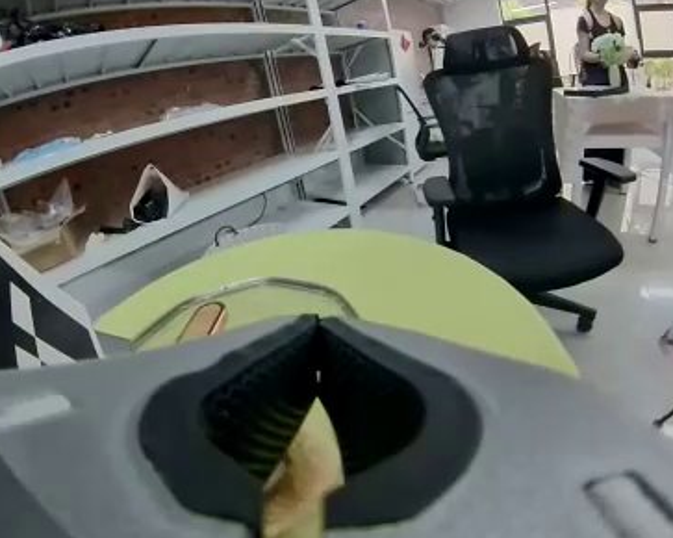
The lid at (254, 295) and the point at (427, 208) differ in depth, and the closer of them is the lid at (254, 295).
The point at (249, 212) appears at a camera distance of 2.06 meters.
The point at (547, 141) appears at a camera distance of 0.87 meters.
